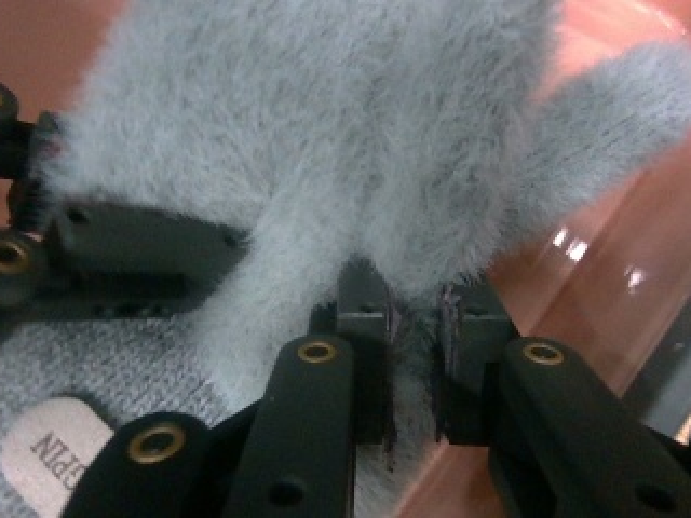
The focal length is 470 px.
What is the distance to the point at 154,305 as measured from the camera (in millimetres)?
76

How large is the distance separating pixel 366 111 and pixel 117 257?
0.168 feet

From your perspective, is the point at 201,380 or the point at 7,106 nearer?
the point at 7,106

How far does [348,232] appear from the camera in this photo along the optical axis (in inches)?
3.66

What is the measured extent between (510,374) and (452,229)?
0.111 feet

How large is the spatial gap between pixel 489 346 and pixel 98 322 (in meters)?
0.082

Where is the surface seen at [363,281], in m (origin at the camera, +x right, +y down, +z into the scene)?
(0.003, 0.004, 0.087)

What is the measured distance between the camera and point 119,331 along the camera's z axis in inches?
4.10

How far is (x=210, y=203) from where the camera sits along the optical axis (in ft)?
0.298

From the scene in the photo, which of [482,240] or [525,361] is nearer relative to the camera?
[525,361]

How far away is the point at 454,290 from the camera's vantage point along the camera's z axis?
0.087 metres

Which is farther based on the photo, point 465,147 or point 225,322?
point 225,322

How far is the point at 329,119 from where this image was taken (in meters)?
0.090

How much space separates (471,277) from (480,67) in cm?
3.9

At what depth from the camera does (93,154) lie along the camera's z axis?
0.293ft

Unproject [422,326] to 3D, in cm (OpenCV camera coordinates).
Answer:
(1.5, 1.3, 9.2)

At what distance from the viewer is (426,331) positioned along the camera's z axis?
92mm
